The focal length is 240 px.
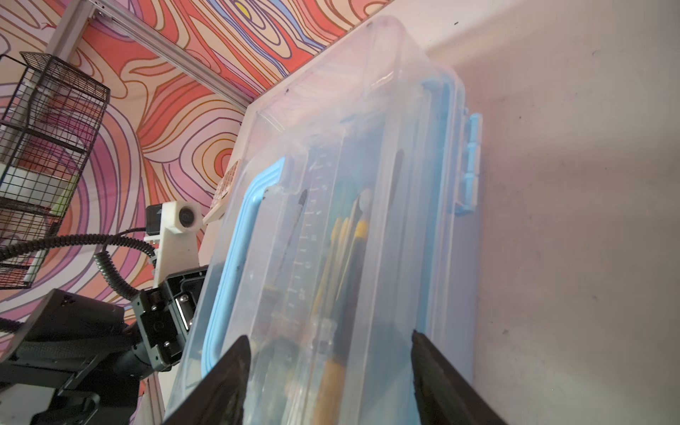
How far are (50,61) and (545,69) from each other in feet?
2.221

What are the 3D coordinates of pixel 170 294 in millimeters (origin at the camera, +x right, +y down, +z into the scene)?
(-133, 66, 203)

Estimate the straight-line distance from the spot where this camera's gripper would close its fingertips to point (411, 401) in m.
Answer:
0.043

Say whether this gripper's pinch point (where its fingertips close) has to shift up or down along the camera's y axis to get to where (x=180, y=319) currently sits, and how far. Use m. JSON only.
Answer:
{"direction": "down", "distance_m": 0.034}

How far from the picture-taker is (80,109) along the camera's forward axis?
50.4cm

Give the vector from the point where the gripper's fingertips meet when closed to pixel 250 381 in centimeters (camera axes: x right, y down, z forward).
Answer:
(-3.7, 2.8, 2.4)

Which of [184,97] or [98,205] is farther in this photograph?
[184,97]

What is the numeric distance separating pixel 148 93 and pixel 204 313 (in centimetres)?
67.6

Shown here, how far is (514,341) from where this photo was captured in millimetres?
137

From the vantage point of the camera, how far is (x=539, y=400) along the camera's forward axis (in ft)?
0.406

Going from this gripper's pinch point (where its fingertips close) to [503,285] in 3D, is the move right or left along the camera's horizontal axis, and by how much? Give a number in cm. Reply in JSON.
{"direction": "right", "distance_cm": 11.1}

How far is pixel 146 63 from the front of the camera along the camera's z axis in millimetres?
602

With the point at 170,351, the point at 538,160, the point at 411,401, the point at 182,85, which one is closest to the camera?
the point at 411,401

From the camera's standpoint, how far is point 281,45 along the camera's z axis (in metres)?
0.517

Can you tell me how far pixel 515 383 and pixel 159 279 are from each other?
285 millimetres

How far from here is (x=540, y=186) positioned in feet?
0.492

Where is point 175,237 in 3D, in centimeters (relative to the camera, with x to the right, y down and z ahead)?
(-15.5, 2.5, 24.5)

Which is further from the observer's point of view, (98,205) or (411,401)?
(98,205)

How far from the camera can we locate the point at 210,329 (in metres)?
0.153

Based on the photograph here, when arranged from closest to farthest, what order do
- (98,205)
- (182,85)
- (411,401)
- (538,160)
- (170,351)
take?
1. (411,401)
2. (538,160)
3. (170,351)
4. (98,205)
5. (182,85)

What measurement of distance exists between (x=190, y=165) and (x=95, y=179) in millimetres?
201

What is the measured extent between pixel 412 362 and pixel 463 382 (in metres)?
0.025

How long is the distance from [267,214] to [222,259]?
0.050 m

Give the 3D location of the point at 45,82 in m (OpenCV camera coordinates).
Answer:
(-0.551, -0.238, 0.466)

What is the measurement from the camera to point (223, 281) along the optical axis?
0.159 meters

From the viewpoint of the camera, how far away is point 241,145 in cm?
64.4

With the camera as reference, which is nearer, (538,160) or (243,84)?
(538,160)
